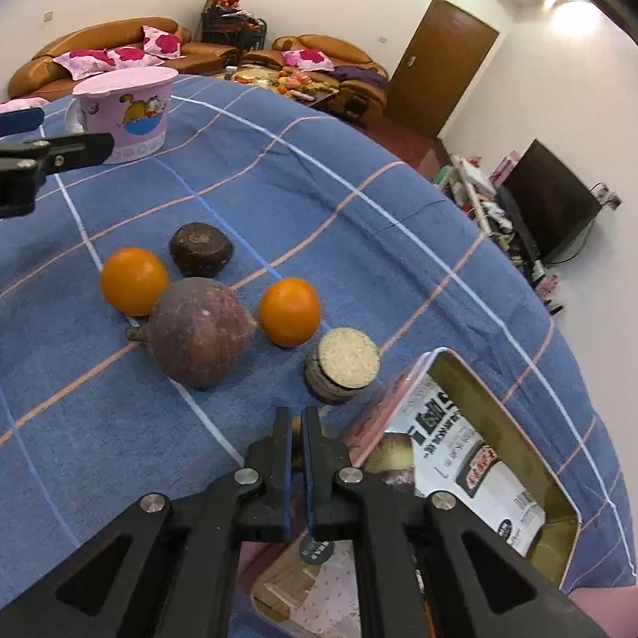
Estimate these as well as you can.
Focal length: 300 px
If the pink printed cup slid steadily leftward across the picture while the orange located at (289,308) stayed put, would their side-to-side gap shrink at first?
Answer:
no
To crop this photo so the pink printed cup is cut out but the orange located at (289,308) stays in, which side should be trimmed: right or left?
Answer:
left
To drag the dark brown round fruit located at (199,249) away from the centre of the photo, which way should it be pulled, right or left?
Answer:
left
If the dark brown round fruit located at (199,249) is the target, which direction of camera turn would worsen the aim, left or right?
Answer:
right
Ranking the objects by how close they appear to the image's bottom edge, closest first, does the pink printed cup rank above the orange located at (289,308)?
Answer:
no
